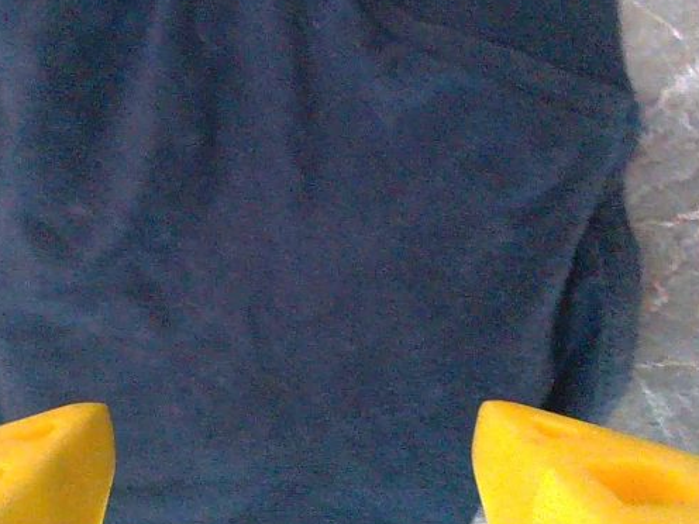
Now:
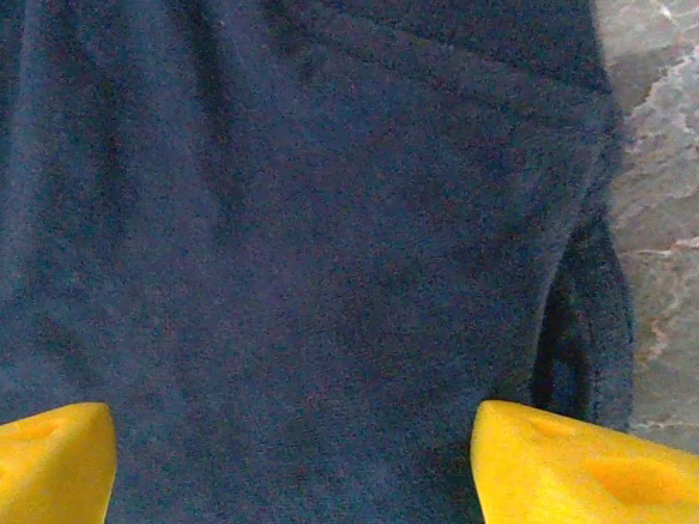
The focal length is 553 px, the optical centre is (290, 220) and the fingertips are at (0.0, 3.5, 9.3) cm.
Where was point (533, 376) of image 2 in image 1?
[554, 325]
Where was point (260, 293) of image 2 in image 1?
[325, 252]
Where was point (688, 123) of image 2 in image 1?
[690, 121]
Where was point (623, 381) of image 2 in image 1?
[630, 328]
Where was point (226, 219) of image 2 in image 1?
[303, 187]
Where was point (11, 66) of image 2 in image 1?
[136, 52]
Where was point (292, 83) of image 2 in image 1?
[373, 74]
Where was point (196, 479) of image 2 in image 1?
[258, 412]
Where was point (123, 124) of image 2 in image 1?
[224, 104]
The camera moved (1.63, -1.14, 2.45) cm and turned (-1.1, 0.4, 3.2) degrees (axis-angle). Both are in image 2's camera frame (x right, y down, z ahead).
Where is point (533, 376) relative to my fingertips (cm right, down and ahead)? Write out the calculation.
Match in image 1: (554, 325)
Lens distortion: small
With the camera's turn undone = (554, 325) rotated by (1.1, -0.4, -3.2) degrees = (554, 299)
Shift in y = 299 − 376 = -77 px
Pixels from centre = 299 − 220 = 79 px
Depth = (focal length × move down − pixels from centre × move ahead) ÷ shift = (553 × (-1.14) − 79 × 2.45) ÷ (-77) = (-630.42 − 193.55) ÷ (-77) = -823.97 ÷ (-77) = 10.7 cm
Right of the camera = (x − centre x) × depth ÷ focal length = (533 − 290) × 10.7 ÷ 553 = 4.7 cm
Down from the camera = (y − centre y) × depth ÷ focal length = (376 − 220) × 10.7 ÷ 553 = 3.0 cm
From the fingertips = (right, down, depth) − fingertips = (4.7, 3.0, 10.7) − (0.0, 3.5, 9.3) = (4.7, -0.5, 1.4) cm
Would the fingertips close on that exact spot? maybe
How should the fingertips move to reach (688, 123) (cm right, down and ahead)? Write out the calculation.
Match in image 1: (690, 121)
Lens distortion: small
With the camera's turn undone = (690, 121) rotated by (1.1, -0.4, -3.2) degrees = (679, 88)
Shift in y = 88 − 123 = -35 px
Pixels from centre = 88 − 220 = -132 px
Depth = (focal length × move down − pixels from centre × move ahead) ÷ shift = (553 × (-1.14) − (-132) × 2.45) ÷ (-35) = (-630.42 − (-323.4)) ÷ (-35) = -307.02 ÷ (-35) = 8.8 cm
Right of the camera = (x − centre x) × depth ÷ focal length = (688 − 290) × 8.8 ÷ 553 = 6.3 cm
Down from the camera = (y − centre y) × depth ÷ focal length = (123 − 220) × 8.8 ÷ 553 = -1.5 cm
From the fingertips = (right, down, depth) − fingertips = (6.3, -1.5, 8.8) − (0.0, 3.5, 9.3) = (6.3, -5.0, -0.5) cm
Would the fingertips close on that exact spot? no
